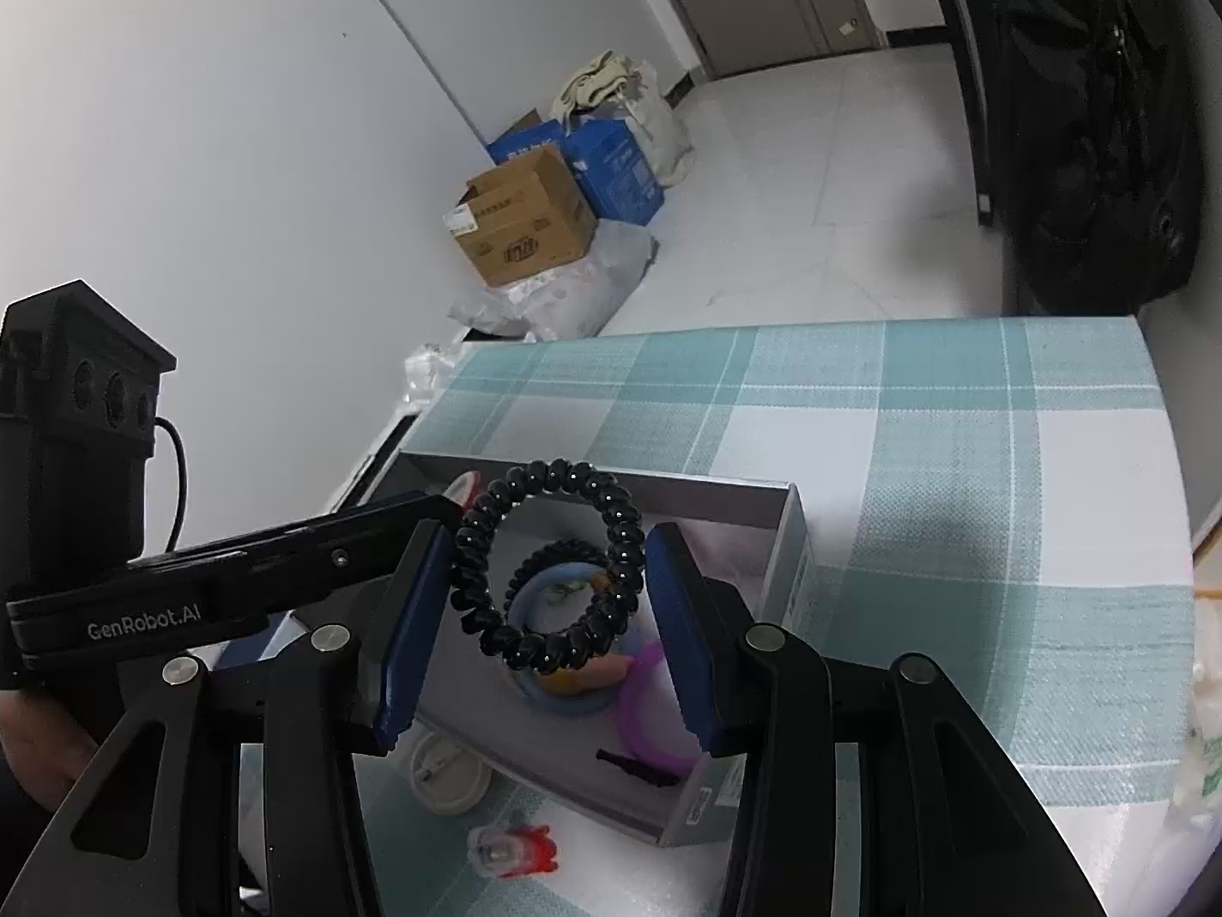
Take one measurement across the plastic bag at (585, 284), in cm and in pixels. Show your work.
Real size ≈ 41.5 cm
Edges: (495, 334), (655, 246)
Apparent size = √((655 − 495)² + (334 − 246)²) = 183 px
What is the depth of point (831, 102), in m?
1.354
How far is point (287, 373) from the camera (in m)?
0.951
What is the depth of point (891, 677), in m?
0.061
